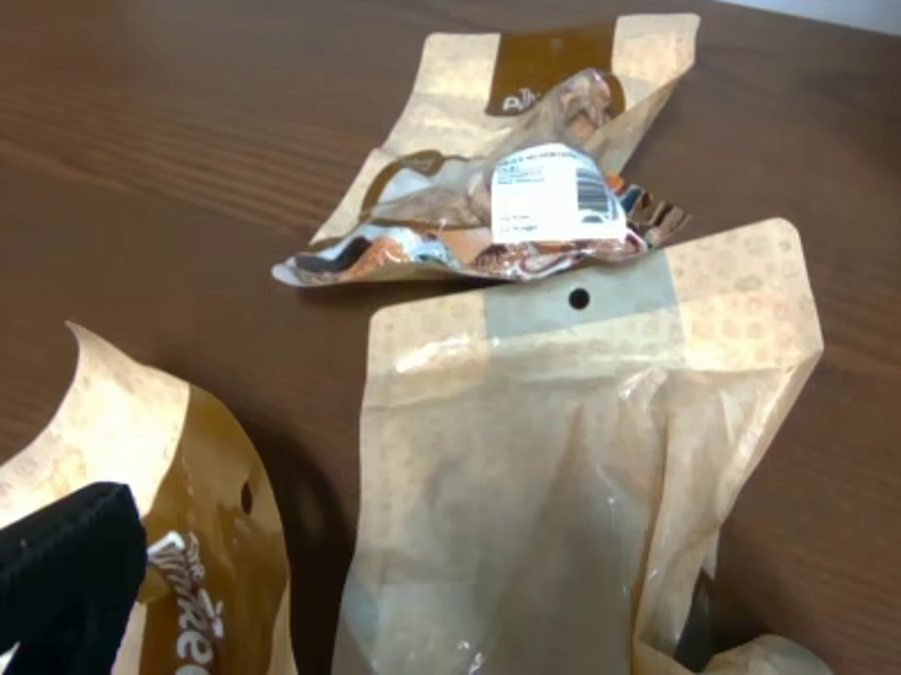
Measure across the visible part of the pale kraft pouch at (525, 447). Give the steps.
True span ≈ 12.4 cm
Edges: (360, 447), (765, 447)
Apparent span = 765 − 360 = 405 px
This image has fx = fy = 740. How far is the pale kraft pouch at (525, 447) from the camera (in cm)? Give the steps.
Depth = focal length × true span / apparent span = 740 × 12.4 / 405 = 22.7 cm
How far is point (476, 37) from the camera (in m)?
0.432
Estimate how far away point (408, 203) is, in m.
0.314
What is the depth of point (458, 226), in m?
0.283
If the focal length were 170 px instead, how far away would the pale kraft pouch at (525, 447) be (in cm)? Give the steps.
Depth = focal length × true span / apparent span = 170 × 12.4 / 405 = 5.2 cm
